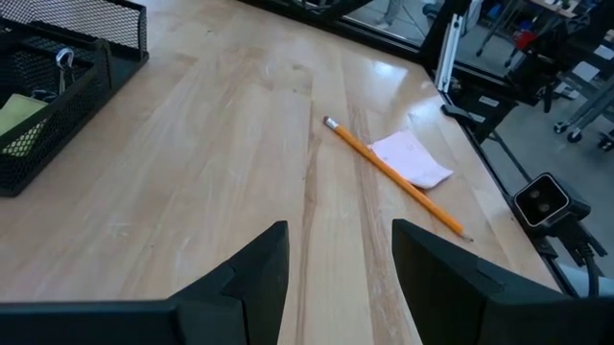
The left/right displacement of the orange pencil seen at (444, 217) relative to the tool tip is 109 millimetres right.
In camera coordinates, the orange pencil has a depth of 275 millimetres.
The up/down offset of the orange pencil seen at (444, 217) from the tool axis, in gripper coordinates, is 73 millimetres down.
